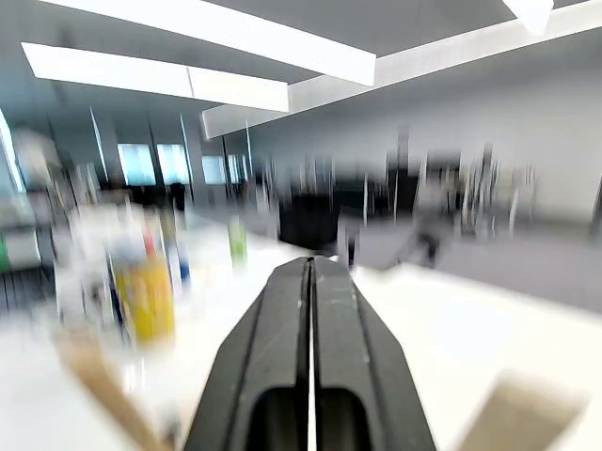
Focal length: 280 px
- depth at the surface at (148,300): 508 mm.
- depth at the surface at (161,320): 519 mm.
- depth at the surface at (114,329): 545 mm.
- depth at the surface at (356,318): 65 mm.
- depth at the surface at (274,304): 69 mm.
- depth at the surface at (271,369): 57 mm.
